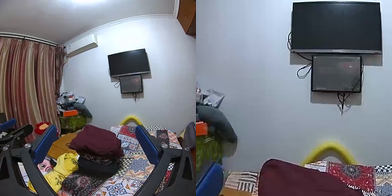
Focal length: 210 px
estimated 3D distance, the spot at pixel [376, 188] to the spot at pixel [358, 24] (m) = 1.21
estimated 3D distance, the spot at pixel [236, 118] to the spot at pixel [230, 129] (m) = 0.13
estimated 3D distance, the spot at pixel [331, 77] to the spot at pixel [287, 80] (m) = 0.37
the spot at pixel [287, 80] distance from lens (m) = 1.76
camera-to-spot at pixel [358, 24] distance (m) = 1.55
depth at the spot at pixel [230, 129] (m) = 1.77
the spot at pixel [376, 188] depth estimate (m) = 0.86
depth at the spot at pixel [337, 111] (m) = 1.68
